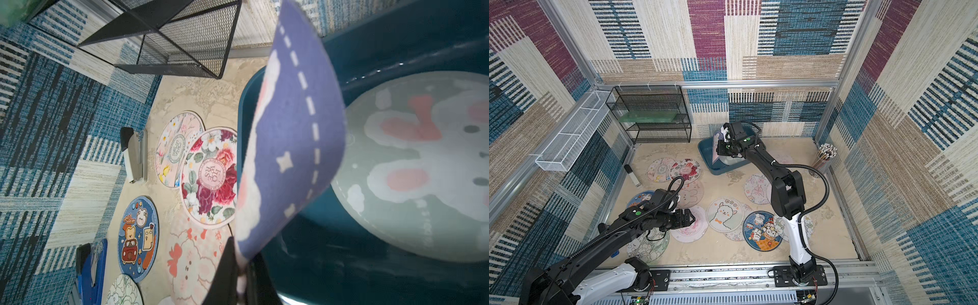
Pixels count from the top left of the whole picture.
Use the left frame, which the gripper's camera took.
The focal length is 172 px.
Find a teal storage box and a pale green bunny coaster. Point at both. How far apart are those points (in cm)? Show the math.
Teal storage box: pixel (396, 39), depth ~ 18.3 cm
Pale green bunny coaster: pixel (423, 171), depth ~ 17.2 cm
Gap across the image ~ 13.2 cm
Depth gap = 18.3 - 17.2 = 1.1 cm
Total distance = sqrt(gap across the image**2 + depth gap**2) = sqrt(13.2**2 + 1.1**2) = 13.2 cm
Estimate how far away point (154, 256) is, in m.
0.378
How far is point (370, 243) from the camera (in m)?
0.186
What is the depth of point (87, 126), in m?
0.491
